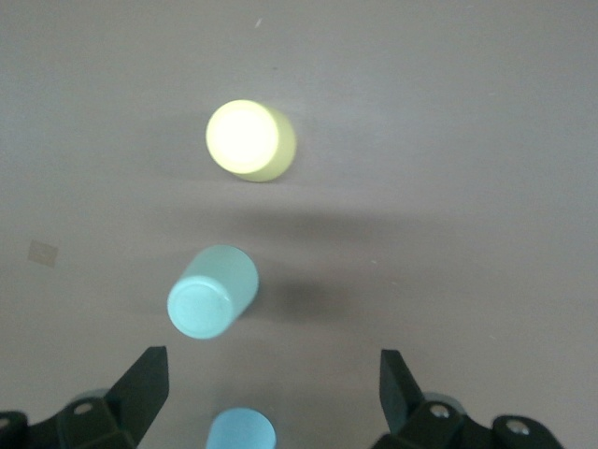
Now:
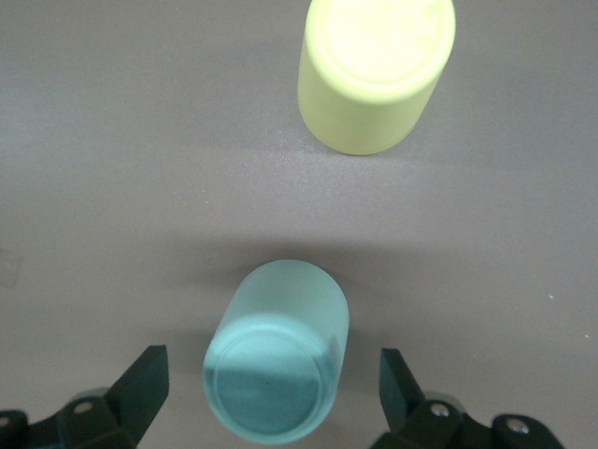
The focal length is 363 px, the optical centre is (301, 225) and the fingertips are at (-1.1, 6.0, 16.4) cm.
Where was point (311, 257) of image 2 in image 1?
[237, 244]
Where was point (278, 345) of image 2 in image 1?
[207, 294]
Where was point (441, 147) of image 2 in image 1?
[306, 176]
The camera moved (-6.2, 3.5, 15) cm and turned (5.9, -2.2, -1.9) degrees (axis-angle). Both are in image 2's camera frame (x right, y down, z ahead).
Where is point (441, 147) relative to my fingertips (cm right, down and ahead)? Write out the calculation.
In image 1: (306, 176)
Lens distortion: small
With the camera's turn undone = (306, 176) rotated by (-5.9, 2.2, 1.9) degrees = (321, 214)
Disparity in x = 321 - 441 = -120 px
Pixels from centre = 321 - 301 = 20 px
Depth = (focal length * move right - pixels from centre * move ahead) / disparity = (363 * (-6.2) - 20 * 15) / (-120) = (-2250.6 - 300) / (-120) = -2550.6 / (-120) = 21.3 cm
Right of the camera = (x - centre x) * depth / focal length = (441 - 301) * 21.3 / 363 = 8.2 cm
Down from the camera = (y - centre y) * depth / focal length = (147 - 225) * 21.3 / 363 = -4.6 cm
Offset = (right, down, depth) - fingertips = (8.2, -4.6, 21.3) - (-1.1, 6.0, 16.4) = (9.3, -10.6, 4.9) cm
Between the fingers? no
